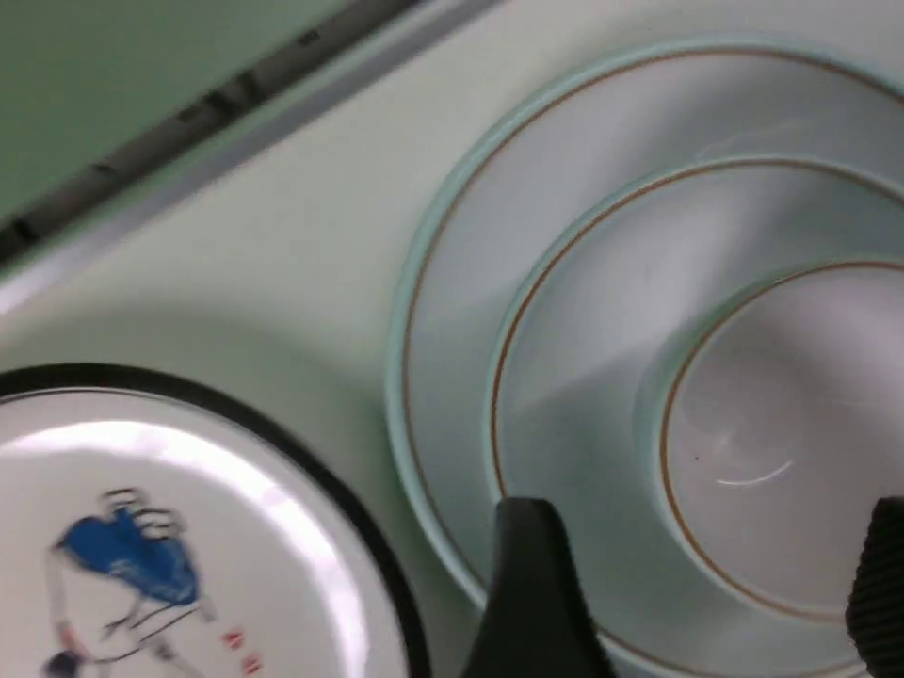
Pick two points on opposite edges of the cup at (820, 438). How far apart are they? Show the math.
Physical span ≈ 9.5 cm
Edges: (820, 273), (820, 614)
Span in the image = 614 - 273 = 341 px
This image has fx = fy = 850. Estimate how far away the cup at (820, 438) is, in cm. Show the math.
Depth = focal length × physical span / span in the image = 850 × 9.5 / 341 = 23.7 cm
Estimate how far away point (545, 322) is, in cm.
23.6
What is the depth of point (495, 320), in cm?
23.7
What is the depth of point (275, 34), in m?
0.234
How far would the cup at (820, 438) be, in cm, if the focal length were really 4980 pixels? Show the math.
Depth = focal length × physical span / span in the image = 4980 × 9.5 / 341 = 138.7 cm
